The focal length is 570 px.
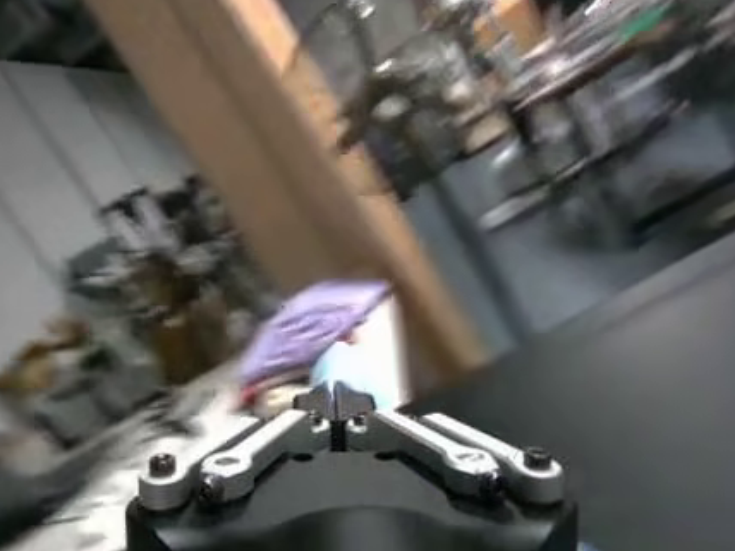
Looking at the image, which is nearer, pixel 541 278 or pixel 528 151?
pixel 541 278

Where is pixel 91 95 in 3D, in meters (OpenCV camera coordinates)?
(-3.207, -2.098, 6.233)

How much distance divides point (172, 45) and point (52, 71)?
17.830 ft

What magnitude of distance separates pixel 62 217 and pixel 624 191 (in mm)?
4601

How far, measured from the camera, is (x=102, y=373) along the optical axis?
2.423 meters

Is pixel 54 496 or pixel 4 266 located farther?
pixel 4 266

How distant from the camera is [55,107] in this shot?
18.153 ft

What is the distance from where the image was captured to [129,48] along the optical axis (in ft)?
5.144

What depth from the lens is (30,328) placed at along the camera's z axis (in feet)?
13.601

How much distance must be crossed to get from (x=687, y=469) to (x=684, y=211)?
239.1 cm

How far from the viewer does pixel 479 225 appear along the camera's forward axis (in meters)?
3.870

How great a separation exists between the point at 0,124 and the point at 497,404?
5545mm

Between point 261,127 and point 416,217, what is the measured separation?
3.772m

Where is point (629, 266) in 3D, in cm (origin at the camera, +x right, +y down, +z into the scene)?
(103.3, -3.5, 235.2)

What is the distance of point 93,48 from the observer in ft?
19.460

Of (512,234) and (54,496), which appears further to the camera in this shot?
(512,234)

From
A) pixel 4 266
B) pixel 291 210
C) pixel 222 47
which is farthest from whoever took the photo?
pixel 4 266

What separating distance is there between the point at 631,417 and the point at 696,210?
7.505 feet

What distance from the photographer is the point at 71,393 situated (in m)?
2.492

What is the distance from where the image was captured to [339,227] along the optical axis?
4.554 feet

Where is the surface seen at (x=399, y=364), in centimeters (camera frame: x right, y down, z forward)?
(4.3, 12.7, 82.0)

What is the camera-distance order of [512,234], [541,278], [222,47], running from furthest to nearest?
[512,234]
[541,278]
[222,47]

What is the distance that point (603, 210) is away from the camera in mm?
2968
